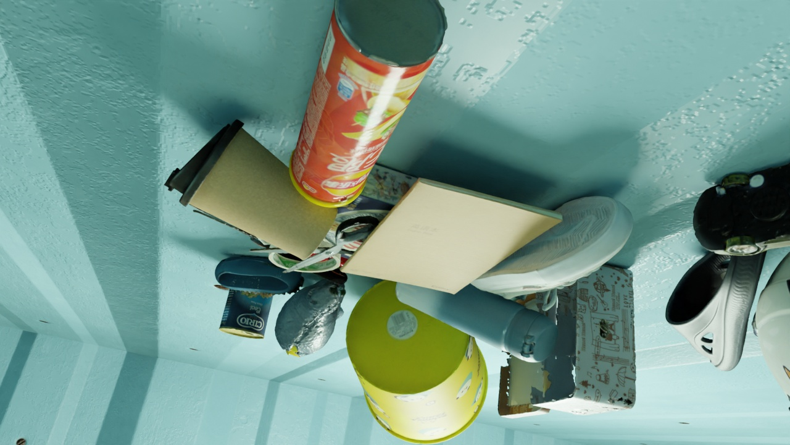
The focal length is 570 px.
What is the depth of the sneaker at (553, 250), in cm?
61.2
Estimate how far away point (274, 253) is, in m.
0.745
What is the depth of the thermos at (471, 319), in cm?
73.8
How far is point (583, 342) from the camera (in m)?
0.740
